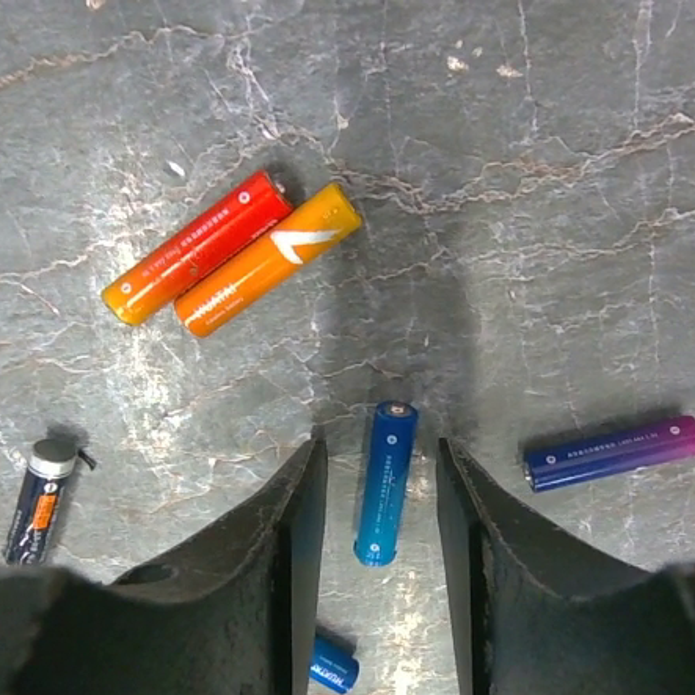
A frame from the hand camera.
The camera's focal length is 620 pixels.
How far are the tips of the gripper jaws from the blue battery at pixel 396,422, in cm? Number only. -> 1.0
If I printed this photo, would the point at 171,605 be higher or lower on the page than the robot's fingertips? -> lower
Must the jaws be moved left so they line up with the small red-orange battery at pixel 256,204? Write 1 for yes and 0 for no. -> 1
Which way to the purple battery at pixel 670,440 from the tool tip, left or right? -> right
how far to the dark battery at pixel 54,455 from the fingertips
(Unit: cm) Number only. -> 7.5
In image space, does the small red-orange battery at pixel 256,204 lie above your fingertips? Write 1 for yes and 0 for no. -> 1
